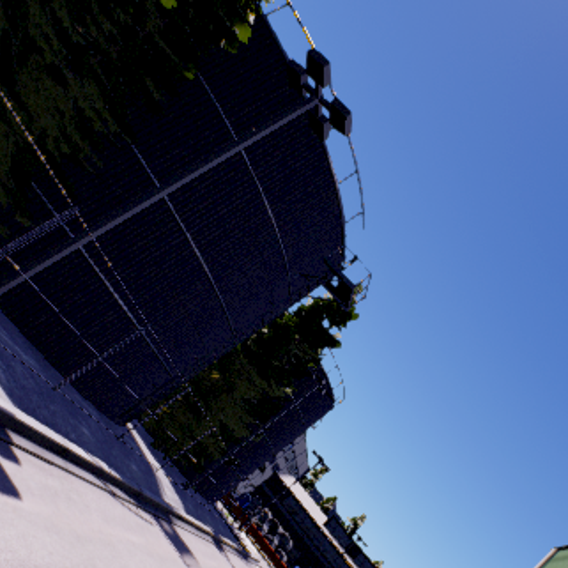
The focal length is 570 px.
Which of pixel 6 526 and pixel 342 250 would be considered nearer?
pixel 6 526

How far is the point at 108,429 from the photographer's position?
20.6 metres

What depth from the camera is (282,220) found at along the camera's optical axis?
2209 cm

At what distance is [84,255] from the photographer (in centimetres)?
1883

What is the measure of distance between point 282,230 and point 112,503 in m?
12.4

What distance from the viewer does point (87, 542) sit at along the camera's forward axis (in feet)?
29.8

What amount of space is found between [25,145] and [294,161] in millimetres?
9235

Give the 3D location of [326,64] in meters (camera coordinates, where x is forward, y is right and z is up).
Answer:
(14.51, 1.12, 5.19)

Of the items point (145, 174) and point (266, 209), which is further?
point (266, 209)

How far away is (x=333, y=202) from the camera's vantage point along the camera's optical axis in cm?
2320

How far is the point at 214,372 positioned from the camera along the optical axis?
1349 inches

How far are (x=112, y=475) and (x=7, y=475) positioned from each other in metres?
5.86

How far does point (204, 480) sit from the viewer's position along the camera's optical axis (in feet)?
127

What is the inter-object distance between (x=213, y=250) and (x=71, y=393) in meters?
6.78

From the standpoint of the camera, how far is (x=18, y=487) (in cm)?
821

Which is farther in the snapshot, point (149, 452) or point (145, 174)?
point (149, 452)

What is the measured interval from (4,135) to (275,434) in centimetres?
3055

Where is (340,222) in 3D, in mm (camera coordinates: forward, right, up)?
(24108, 2469, 2473)

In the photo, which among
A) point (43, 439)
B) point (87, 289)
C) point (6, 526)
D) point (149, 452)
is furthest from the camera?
point (149, 452)

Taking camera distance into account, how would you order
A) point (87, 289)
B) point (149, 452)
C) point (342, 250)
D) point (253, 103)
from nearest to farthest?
1. point (87, 289)
2. point (253, 103)
3. point (342, 250)
4. point (149, 452)

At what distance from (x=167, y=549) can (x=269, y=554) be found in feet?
181

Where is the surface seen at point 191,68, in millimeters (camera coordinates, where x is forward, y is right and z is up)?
(16889, -2401, 5779)

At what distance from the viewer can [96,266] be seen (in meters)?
19.1
